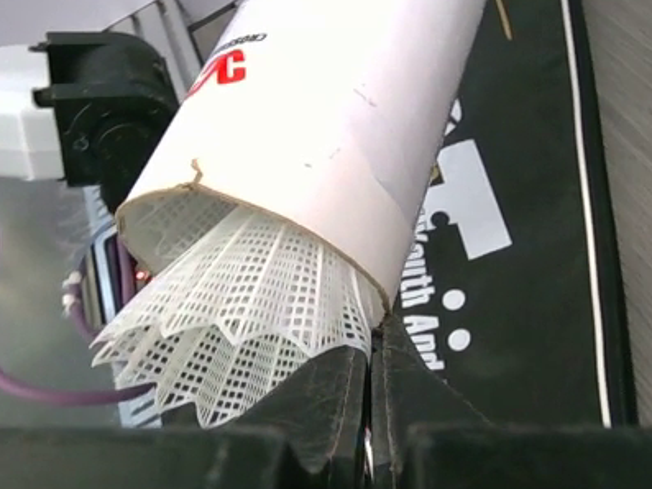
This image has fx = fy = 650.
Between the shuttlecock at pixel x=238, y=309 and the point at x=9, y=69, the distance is 28.1cm.
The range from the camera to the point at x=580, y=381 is 28.9cm.
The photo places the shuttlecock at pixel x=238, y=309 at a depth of 12.9cm.
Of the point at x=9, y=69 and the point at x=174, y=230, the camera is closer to the point at x=174, y=230.
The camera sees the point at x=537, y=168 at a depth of 36.4cm.
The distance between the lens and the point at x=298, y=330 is 12.6cm.
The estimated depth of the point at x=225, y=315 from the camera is 12.8cm.
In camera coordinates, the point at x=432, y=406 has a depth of 8.9cm.
